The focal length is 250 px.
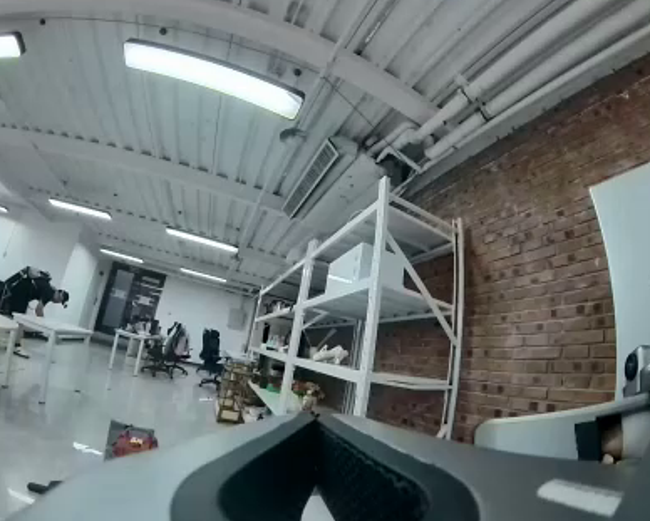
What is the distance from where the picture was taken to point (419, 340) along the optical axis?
157.2 cm

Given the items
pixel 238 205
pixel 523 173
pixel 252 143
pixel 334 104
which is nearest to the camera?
pixel 523 173

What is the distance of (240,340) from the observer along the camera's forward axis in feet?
17.846

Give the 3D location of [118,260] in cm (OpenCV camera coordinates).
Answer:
(-469.5, -12.3, 476.5)

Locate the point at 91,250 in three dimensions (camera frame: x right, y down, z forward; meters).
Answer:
(-5.422, -0.400, 4.599)

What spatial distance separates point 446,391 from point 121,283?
6307mm

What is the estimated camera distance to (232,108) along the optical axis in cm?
198.7

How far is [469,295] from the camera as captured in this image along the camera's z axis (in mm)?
1362

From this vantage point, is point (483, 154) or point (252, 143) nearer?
point (483, 154)

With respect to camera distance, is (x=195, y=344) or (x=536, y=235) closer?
(x=536, y=235)

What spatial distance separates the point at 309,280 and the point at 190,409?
2.573m

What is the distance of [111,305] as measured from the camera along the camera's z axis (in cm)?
448.2

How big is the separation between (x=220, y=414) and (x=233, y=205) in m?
2.870

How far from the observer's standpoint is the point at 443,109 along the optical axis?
1.372 meters

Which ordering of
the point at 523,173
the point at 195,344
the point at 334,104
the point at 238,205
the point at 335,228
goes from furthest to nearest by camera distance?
the point at 195,344, the point at 238,205, the point at 335,228, the point at 334,104, the point at 523,173

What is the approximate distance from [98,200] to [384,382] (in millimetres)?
5277

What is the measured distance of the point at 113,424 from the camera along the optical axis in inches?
39.15

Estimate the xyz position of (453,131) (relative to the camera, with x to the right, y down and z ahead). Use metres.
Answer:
(0.830, -0.853, 1.498)

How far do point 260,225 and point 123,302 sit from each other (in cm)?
377.3

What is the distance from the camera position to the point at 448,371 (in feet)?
4.240

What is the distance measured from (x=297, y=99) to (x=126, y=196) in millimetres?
3656

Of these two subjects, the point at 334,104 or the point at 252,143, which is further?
the point at 252,143

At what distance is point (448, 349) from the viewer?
1.354 meters
